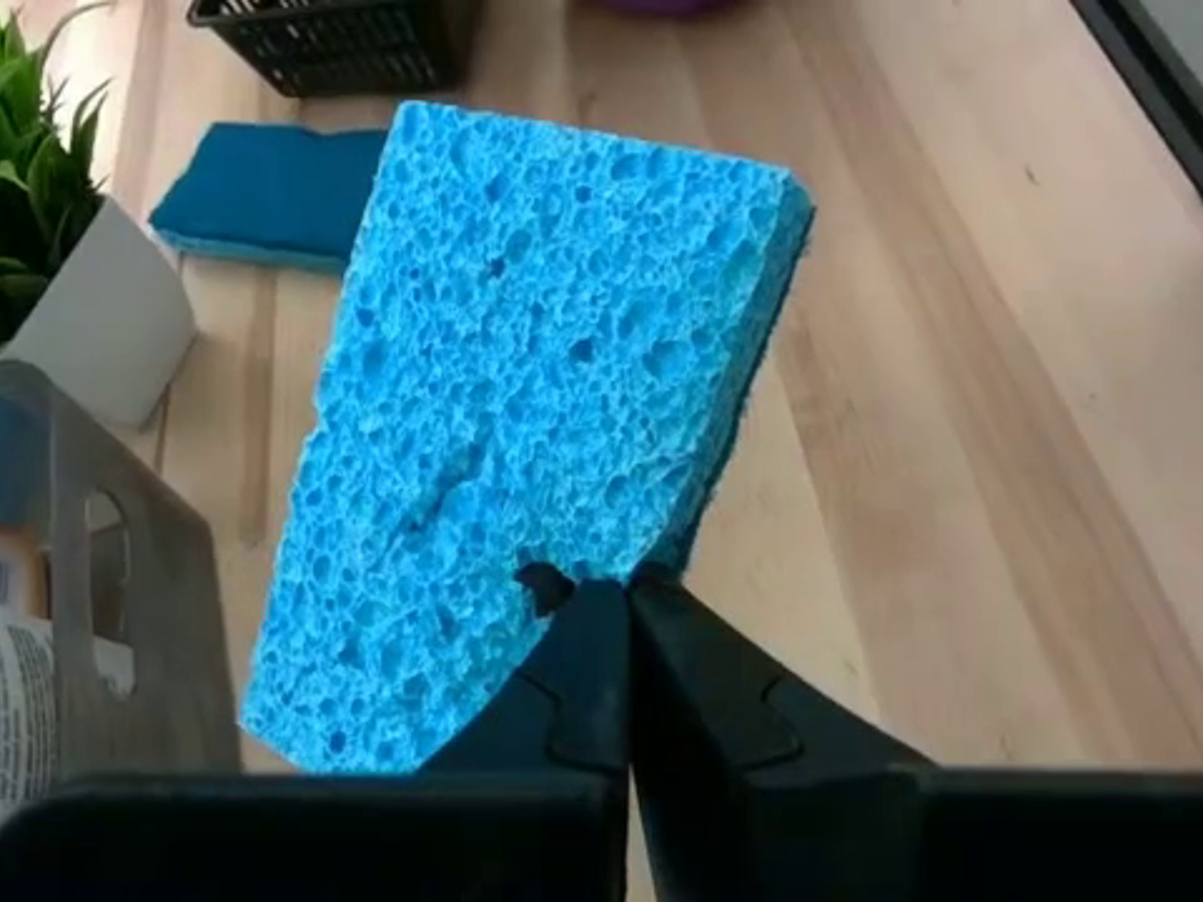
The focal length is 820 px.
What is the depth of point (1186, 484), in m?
0.216
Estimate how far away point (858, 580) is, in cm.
22.5
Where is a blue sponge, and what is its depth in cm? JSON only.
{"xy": [577, 254], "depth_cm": 11.1}
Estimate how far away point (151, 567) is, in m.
0.232
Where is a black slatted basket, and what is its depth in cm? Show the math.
Position in the image: (327, 48)
Edges: (234, 48), (467, 48)
Apparent size = 467 - 234 = 233 px
Physical size ~ 9.7 cm
Depth = focal length * physical size / apparent size = 820 * 9.7 / 233 = 34.1 cm
